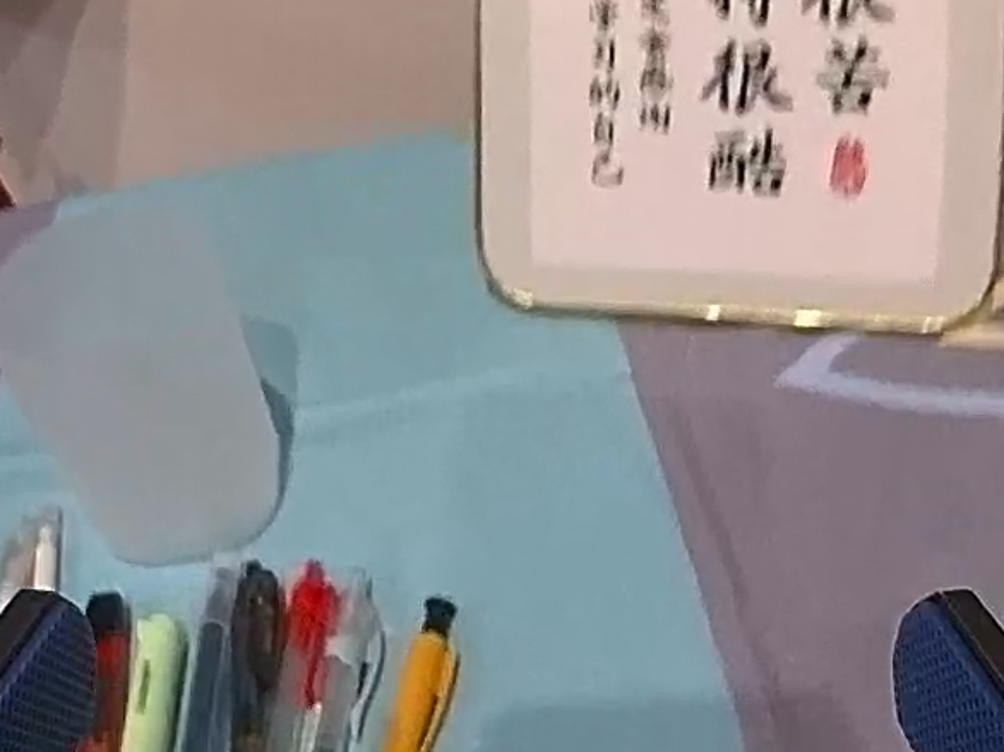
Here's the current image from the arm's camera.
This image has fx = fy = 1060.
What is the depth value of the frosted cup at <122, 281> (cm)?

31.3

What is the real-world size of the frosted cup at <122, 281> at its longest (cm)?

11.8

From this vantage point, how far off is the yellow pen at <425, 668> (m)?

0.278

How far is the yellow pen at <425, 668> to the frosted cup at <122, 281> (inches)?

5.9

